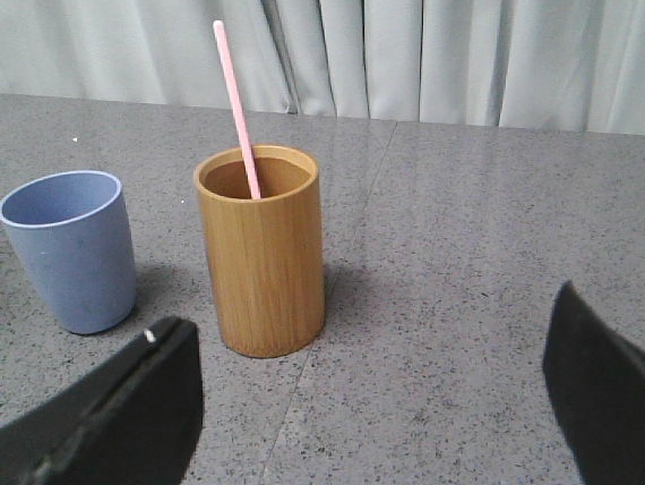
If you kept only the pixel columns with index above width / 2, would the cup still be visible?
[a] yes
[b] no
b
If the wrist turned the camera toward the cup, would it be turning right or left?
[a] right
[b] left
b
